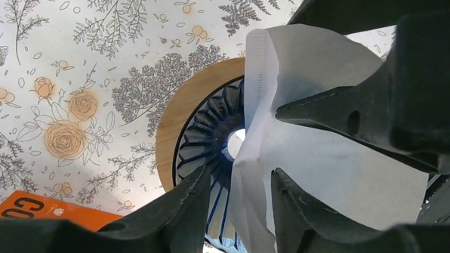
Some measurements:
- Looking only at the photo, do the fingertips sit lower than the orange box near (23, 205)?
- No.
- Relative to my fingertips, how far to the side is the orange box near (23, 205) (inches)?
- Probably 8.4 in to the left.
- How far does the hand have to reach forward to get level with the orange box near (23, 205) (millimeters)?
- Looks like 49 mm.
